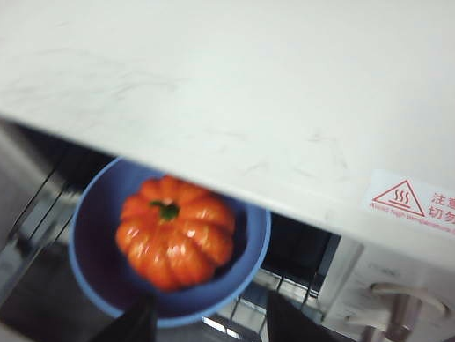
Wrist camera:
How far are the pincers' tips from the bowl seen at 96,265?
A: 292 mm
B: 163 mm

B: 163 mm

What is the separation between the fingertips and the pumpkin seen at 177,230?
A: 301 mm
B: 130 mm
C: 198 mm

B: 130 mm

